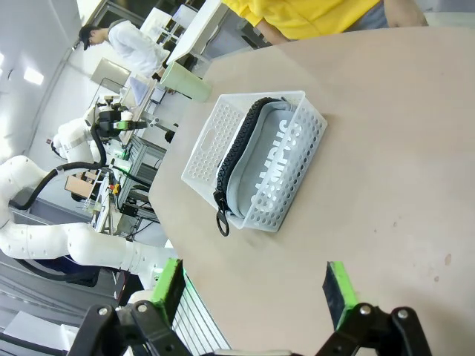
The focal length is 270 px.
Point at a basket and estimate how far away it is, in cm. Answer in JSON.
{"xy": [297, 140], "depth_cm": 37.4}
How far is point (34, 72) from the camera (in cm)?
278.6
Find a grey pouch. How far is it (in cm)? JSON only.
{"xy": [243, 165], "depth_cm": 39.2}
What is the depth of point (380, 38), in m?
0.36
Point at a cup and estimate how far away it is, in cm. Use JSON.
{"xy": [177, 78], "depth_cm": 79.6}
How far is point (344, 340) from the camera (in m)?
0.08
